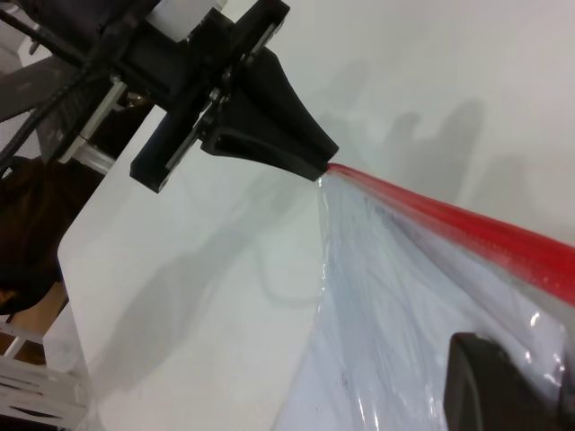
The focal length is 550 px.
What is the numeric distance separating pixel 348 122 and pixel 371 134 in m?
0.035

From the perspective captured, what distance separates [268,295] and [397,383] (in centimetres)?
16.6

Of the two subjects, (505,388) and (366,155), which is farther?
(366,155)

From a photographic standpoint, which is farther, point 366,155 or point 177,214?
point 177,214

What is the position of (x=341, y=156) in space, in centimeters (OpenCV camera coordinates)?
(5.2, -5.6, 48.3)

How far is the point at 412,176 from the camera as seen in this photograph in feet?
1.364

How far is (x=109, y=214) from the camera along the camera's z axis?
78.7 cm

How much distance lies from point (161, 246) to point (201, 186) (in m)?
0.087

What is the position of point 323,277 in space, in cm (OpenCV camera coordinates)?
(3.2, 4.5, 42.9)

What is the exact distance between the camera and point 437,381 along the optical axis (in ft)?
1.035

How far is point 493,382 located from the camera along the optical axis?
0.322 feet

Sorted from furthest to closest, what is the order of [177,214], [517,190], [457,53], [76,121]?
[76,121] > [177,214] > [457,53] > [517,190]

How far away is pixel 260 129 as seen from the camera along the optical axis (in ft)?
0.903

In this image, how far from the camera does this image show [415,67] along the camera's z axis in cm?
46.3

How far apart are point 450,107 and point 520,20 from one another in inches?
3.08

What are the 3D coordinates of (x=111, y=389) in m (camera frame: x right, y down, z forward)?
(-0.184, 0.183, 0.595)

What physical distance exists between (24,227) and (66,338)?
0.560 metres

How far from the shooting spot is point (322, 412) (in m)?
0.387

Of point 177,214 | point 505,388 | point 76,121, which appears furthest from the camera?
point 76,121

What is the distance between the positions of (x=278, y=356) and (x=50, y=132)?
0.768 metres

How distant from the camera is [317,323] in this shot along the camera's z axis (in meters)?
0.420

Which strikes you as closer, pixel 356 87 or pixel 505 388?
pixel 505 388

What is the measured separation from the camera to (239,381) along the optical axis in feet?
1.511
